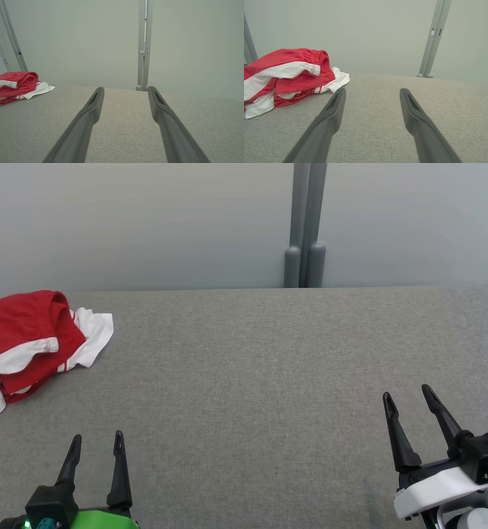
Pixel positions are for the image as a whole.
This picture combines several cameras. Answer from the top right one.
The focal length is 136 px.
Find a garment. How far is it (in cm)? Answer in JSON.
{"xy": [282, 78], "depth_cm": 26.2}
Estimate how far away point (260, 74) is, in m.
0.26
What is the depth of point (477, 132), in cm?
25.0
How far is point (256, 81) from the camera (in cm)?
26.4
